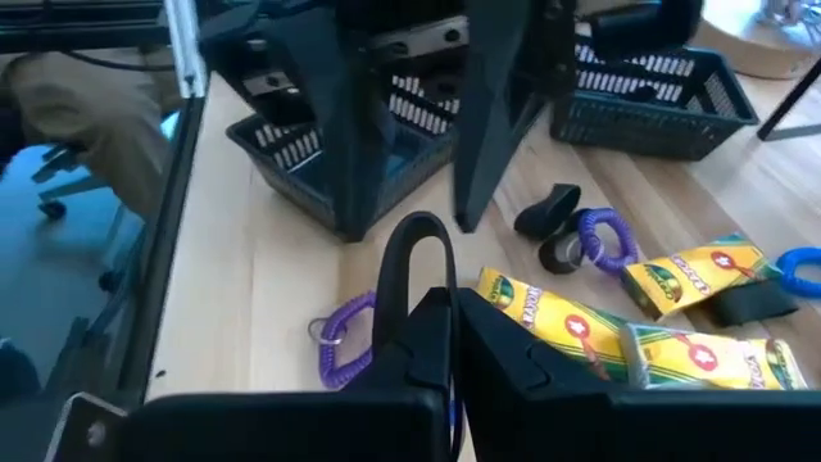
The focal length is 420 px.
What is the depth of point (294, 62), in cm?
14.6
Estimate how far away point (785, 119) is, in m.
0.405
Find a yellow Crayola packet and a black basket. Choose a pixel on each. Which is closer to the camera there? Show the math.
Yellow Crayola packet: pixel (676, 358), depth ≈ 21.2 cm
Black basket: pixel (674, 126), depth ≈ 32.4 cm
Compare the depths: 21.2 < 32.4
Closer to the camera: yellow Crayola packet
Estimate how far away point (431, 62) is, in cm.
16.9
